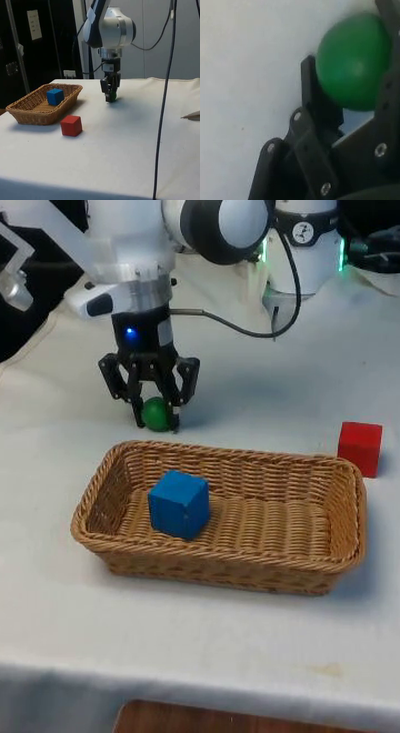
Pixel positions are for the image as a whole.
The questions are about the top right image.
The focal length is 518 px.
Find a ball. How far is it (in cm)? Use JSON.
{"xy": [355, 61], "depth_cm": 23.4}
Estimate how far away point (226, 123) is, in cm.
31.2
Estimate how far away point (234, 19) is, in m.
0.260
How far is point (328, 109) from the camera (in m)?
0.259
